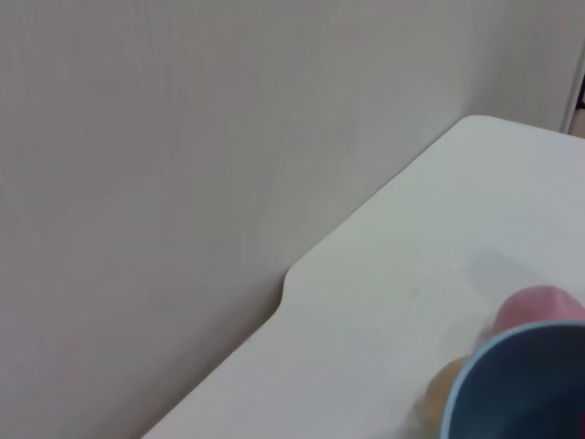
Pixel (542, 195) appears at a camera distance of 54.0 cm.
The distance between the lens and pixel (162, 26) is 28.1 cm.
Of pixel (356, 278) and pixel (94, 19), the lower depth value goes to pixel (94, 19).
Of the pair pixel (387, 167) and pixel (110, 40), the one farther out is pixel (387, 167).
